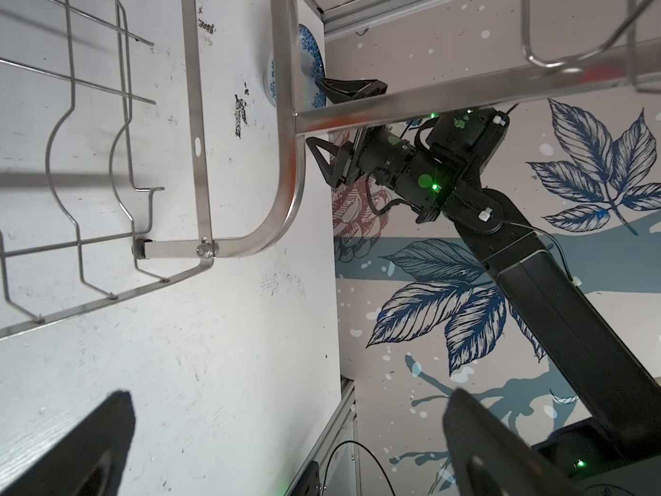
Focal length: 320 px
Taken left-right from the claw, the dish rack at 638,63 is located 120 mm to the right.
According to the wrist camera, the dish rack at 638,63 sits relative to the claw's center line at 83 mm up.
